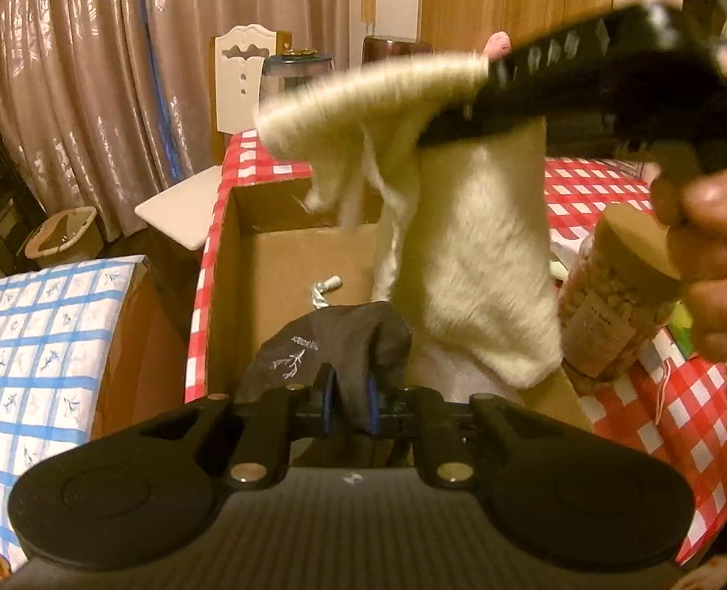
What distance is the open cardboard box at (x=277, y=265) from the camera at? approx. 13.3 in
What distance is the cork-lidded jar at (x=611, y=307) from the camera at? approx. 7.9 in
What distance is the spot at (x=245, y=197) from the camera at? approx. 13.2 in
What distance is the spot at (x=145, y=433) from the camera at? approx. 2.6 in
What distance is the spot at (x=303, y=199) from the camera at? approx. 13.9 in
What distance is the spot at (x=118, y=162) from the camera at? approx. 49.8 in
